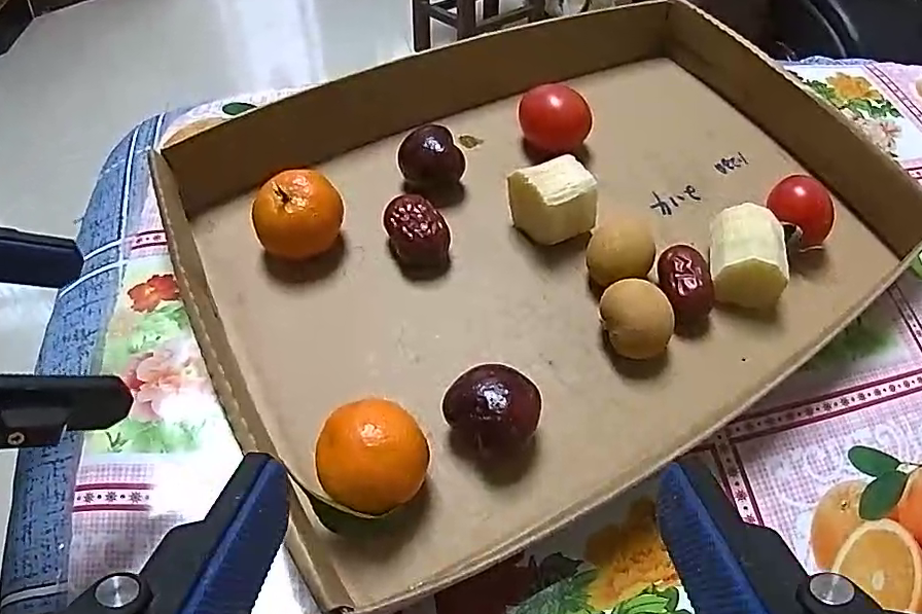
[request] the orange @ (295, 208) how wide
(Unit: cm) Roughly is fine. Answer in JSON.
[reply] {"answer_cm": 4}
